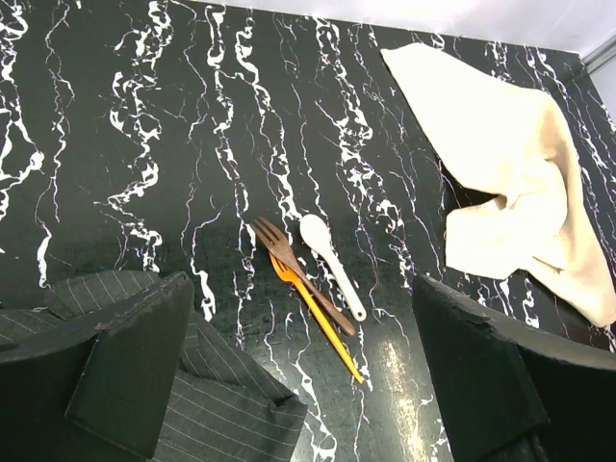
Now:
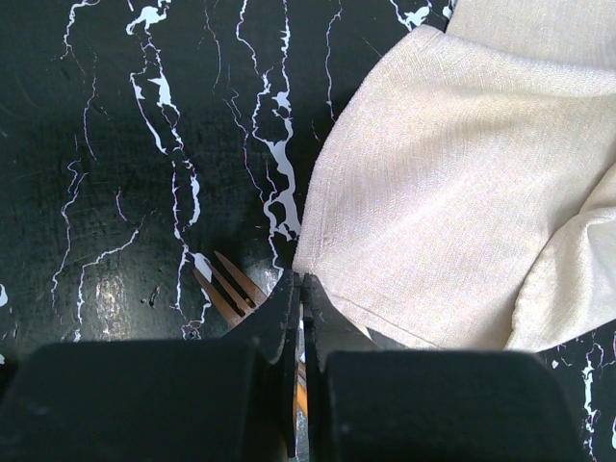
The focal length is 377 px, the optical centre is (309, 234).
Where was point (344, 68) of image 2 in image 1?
[310, 144]
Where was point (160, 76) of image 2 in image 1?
[228, 149]
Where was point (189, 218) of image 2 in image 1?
[243, 208]
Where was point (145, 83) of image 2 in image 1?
[222, 151]
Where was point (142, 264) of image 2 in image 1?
[222, 228]
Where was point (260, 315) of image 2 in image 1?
on the gripper
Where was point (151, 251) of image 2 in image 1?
[226, 222]
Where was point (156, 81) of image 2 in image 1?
[226, 150]
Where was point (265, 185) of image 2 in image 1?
[278, 194]
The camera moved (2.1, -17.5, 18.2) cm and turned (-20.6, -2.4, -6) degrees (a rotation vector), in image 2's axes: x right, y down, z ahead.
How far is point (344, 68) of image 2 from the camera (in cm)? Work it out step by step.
Same point in image 1: (310, 144)
Lens distortion: small
Without the rotation = (310, 144) rotated by (20.6, 2.4, 6) degrees = (347, -19)
Disparity in y = -19 - 68 = -87 px
Pixels from centre = -19 - 234 = -253 px
Depth = (focal length * move down - pixels from centre * move ahead) / disparity = (377 * (-17.5) - (-253) * 18.2) / (-87) = (-6597.5 - (-4604.6)) / (-87) = -1992.9 / (-87) = 22.9 cm
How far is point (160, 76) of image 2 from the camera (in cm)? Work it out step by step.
Same point in image 1: (228, 149)
Lens distortion: small
Without the rotation = (228, 149) rotated by (20.6, 2.4, 6) degrees = (251, -21)
Disparity in y = -21 - 76 = -97 px
Pixels from centre = -21 - 234 = -255 px
Depth = (focal length * move down - pixels from centre * move ahead) / disparity = (377 * (-17.5) - (-255) * 18.2) / (-97) = (-6597.5 - (-4641)) / (-97) = -1956.5 / (-97) = 20.2 cm
